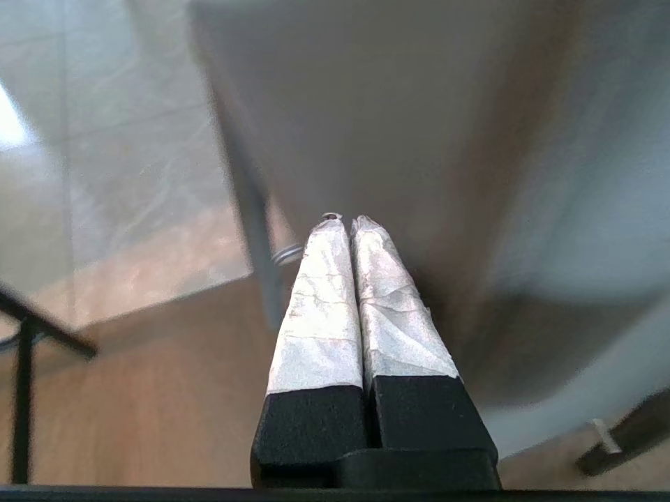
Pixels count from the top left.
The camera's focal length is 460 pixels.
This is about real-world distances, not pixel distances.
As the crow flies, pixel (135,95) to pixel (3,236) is 535 mm.
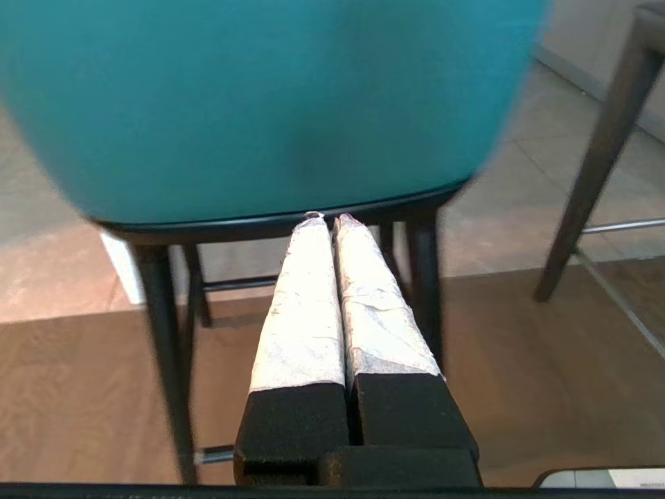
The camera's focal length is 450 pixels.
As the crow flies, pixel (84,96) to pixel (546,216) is 1170 mm.
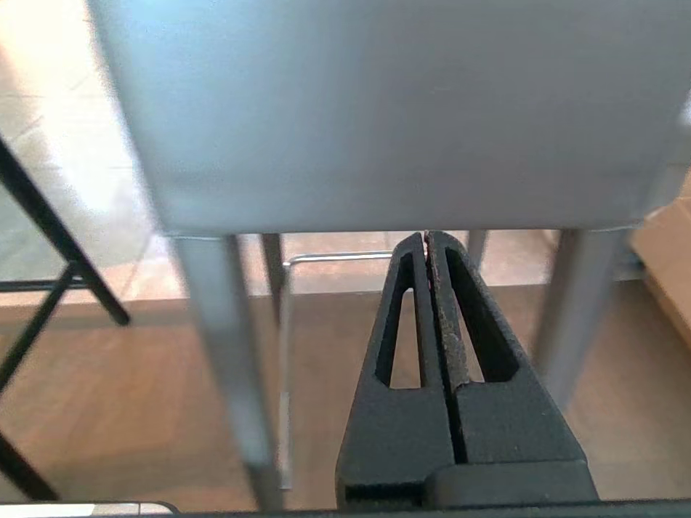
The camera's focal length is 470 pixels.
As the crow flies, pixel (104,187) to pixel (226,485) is 996 mm.
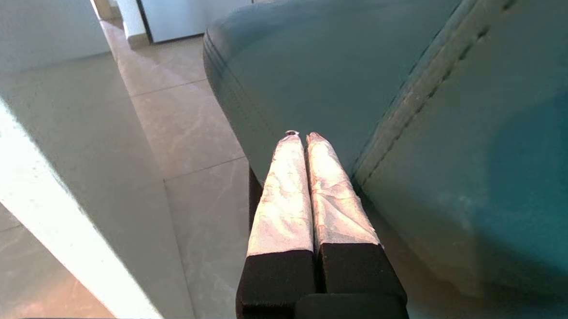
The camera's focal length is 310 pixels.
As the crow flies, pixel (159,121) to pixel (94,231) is 1054 mm.
